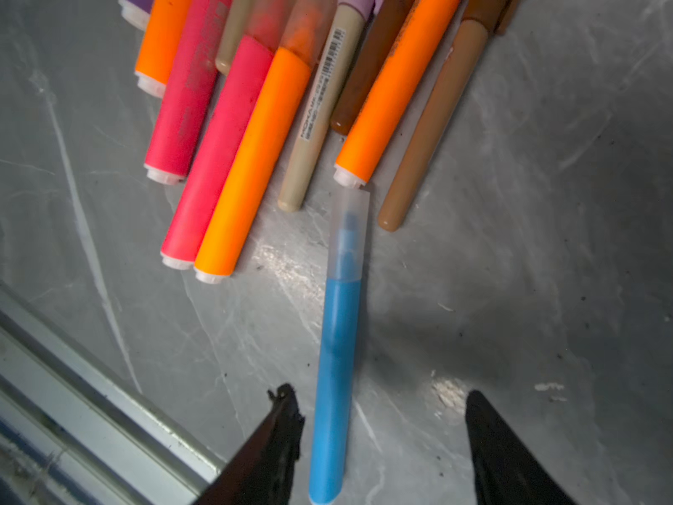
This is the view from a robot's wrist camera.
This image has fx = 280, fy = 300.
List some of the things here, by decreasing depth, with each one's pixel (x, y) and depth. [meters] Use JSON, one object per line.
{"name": "pink marker", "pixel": [193, 75], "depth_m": 0.122}
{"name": "orange marker", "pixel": [162, 37], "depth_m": 0.120}
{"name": "blue marker", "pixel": [349, 210], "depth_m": 0.120}
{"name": "beige marker", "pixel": [238, 14], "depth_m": 0.119}
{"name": "pink marker", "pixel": [252, 61], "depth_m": 0.116}
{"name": "orange marker", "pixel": [285, 83], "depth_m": 0.116}
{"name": "beige marker", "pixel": [351, 17], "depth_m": 0.112}
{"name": "brown marker", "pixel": [388, 23], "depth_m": 0.111}
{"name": "orange marker", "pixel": [424, 27], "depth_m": 0.107}
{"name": "brown marker", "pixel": [481, 18], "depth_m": 0.105}

